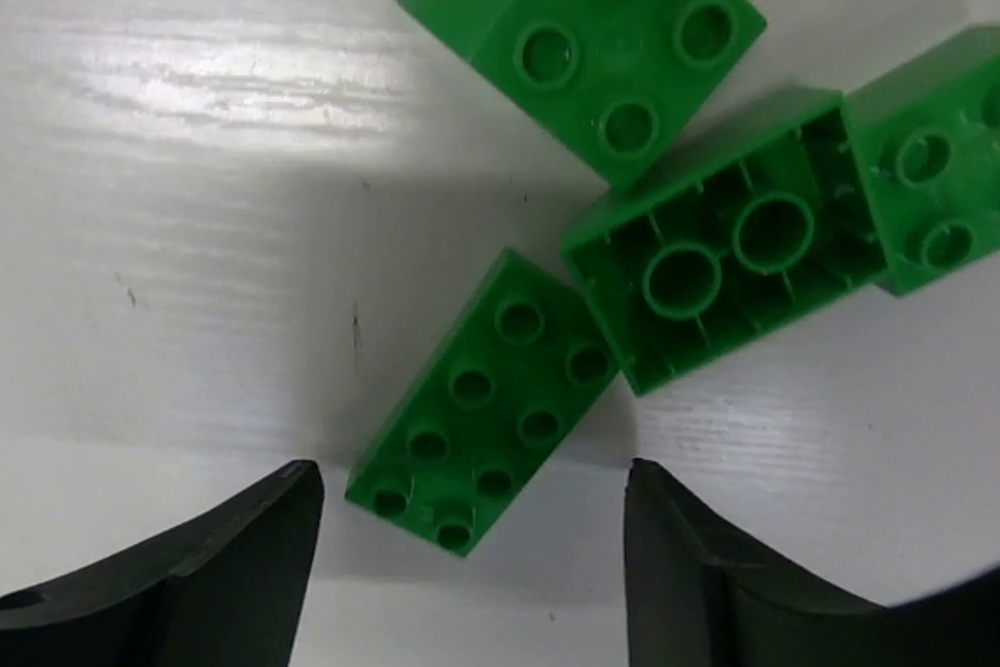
With x set to the green brick @ (523, 364)'s center column, would img[:, x:] contain the dark green lego @ (746, 232)'s center?
a: no
b: yes
b

Which of right or left would make the claim 'the dark green lego @ (746, 232) isn't on the gripper's ___' a lie, judging by the camera view?
a: right
b: left
a

If the photo is cropped starting at the lower edge, would the dark green lego @ (746, 232) be removed before the green brick @ (523, 364)?
a: yes
b: no
b

If the picture were flipped upside down, would the dark green lego @ (746, 232) be below the green brick @ (523, 364)?
a: no
b: yes
b

